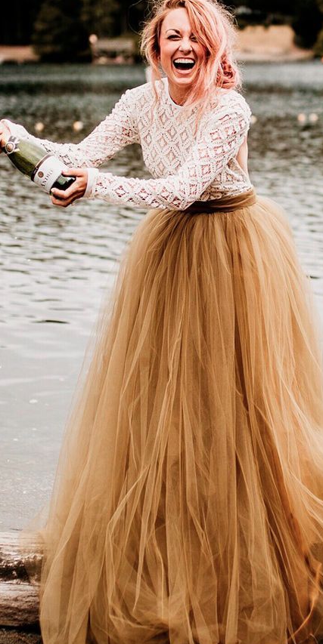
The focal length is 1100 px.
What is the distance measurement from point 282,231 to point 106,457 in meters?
0.93

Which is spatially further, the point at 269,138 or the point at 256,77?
the point at 256,77

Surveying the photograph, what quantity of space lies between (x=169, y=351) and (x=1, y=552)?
879 mm

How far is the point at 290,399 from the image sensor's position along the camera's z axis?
3.53m

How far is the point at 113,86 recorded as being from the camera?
54.2 metres

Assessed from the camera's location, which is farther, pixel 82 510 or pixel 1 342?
pixel 1 342

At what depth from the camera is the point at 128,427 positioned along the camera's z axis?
11.5 ft

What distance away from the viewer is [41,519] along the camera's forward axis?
3.94 metres

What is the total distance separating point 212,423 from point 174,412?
0.12 m

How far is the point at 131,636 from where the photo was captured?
10.8ft

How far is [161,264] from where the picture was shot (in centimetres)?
349

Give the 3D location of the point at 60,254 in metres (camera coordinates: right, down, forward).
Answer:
(-1.13, -0.76, 12.41)

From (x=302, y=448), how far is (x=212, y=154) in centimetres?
101

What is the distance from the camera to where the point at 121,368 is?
3532 mm

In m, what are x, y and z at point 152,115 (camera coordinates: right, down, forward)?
(-0.03, -0.67, 3.53)

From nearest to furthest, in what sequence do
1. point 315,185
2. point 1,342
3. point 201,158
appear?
point 201,158 < point 1,342 < point 315,185

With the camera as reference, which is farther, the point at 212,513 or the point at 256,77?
the point at 256,77

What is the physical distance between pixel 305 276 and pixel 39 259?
28.2 ft

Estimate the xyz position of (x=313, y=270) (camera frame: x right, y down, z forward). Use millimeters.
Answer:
(1563, -529, 11326)

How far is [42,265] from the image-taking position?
38.6ft

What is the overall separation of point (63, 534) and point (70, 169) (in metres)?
1.14

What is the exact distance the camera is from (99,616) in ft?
11.0

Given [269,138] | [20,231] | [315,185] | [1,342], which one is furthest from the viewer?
[269,138]
